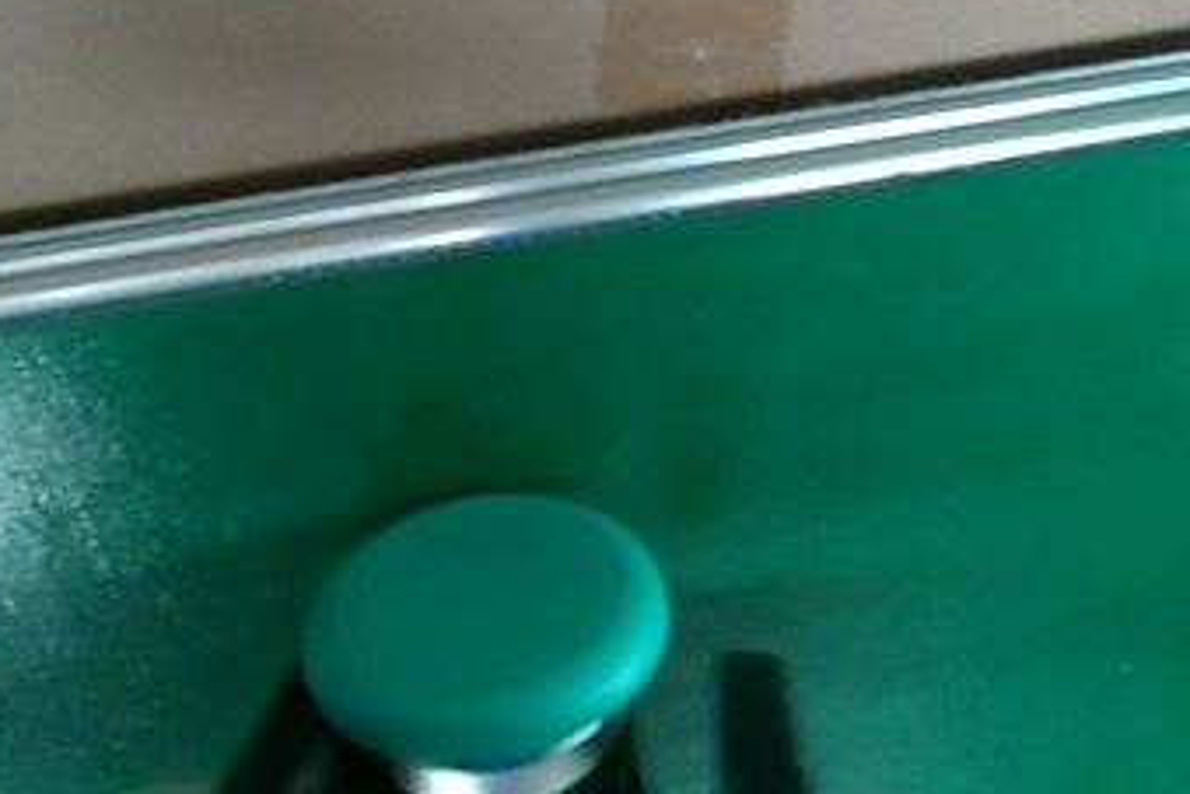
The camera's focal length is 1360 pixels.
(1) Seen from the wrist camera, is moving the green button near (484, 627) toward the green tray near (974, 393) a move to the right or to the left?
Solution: right
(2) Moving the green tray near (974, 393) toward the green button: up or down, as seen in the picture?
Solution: down
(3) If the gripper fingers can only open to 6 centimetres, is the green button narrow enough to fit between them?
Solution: yep
